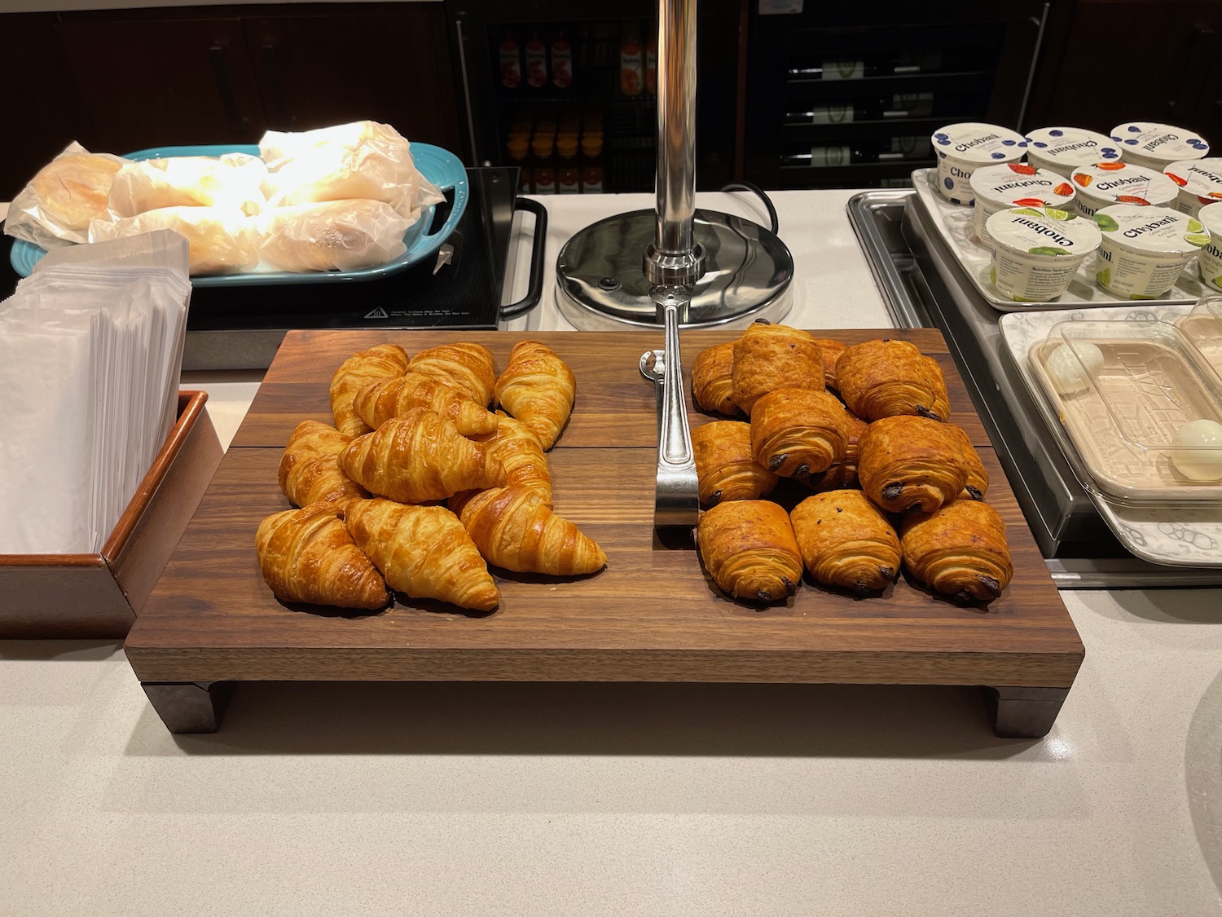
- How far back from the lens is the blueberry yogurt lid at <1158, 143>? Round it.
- 111 cm
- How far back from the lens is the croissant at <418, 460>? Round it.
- 73 cm
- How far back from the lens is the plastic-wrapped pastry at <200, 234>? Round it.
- 99 cm
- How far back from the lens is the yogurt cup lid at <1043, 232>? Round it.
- 96 cm
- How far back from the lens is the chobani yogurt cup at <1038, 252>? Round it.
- 95 cm
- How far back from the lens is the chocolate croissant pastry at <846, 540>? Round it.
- 71 cm
